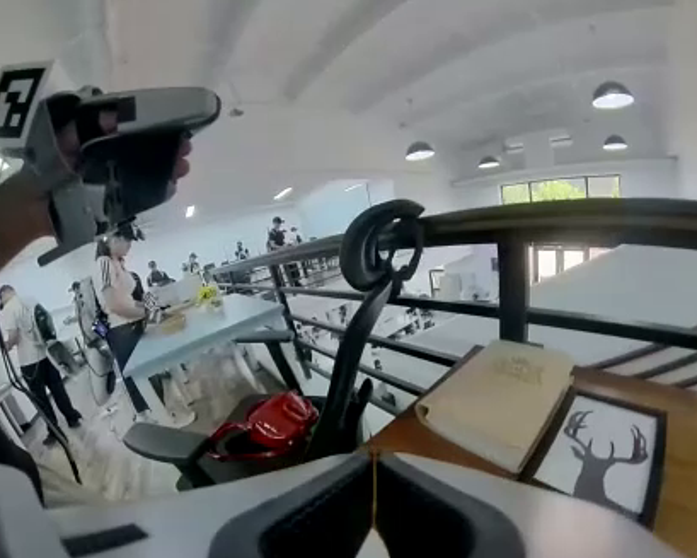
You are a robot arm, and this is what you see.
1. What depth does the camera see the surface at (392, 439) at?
0.303 m.
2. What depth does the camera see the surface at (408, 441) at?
0.294 m.
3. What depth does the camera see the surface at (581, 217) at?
0.332 m.
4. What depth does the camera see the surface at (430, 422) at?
0.305 m.
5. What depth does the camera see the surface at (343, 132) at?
4.896 m.
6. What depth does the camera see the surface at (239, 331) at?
1.175 m.
